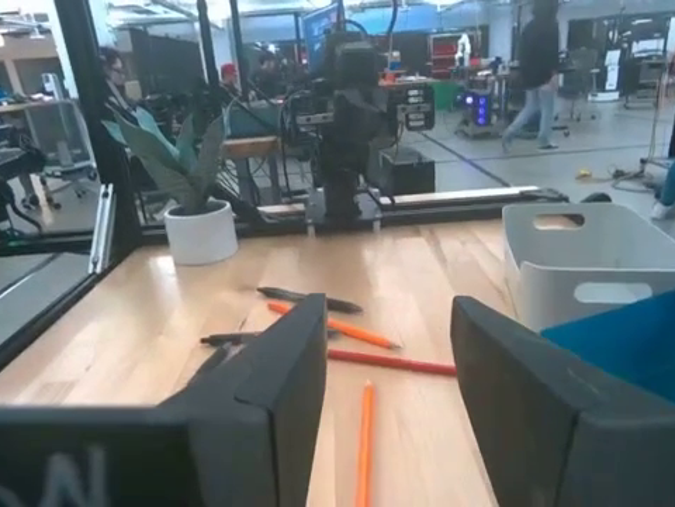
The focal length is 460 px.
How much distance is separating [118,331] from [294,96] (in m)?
0.336

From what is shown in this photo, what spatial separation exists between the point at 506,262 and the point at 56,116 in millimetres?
4205

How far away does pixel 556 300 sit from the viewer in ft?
1.268

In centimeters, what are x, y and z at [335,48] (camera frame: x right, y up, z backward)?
(-0.3, 26.1, -58.0)

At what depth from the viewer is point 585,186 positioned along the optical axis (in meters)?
3.409

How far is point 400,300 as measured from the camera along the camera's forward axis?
0.521 meters

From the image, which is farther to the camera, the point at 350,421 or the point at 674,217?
the point at 674,217

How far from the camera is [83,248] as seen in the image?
770mm

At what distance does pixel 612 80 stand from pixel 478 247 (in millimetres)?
4858

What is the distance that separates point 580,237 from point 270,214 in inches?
18.74

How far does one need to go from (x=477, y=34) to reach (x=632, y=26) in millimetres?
1453

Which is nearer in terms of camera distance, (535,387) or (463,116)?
(535,387)

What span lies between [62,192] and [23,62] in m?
1.282

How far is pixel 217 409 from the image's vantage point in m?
0.057

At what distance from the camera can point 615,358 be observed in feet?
1.132

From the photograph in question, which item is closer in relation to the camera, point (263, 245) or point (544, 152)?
point (263, 245)

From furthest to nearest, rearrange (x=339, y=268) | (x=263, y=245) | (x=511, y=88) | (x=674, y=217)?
(x=511, y=88), (x=674, y=217), (x=263, y=245), (x=339, y=268)

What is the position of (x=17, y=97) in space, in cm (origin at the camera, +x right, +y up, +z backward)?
(-281.5, 136.6, -400.5)

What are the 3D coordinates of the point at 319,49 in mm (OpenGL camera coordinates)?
(-23, 266, -595)

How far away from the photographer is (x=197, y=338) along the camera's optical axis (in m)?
0.477

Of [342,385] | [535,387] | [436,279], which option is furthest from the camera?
[436,279]

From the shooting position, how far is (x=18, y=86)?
4.117m

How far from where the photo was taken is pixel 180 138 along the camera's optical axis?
24.99 inches
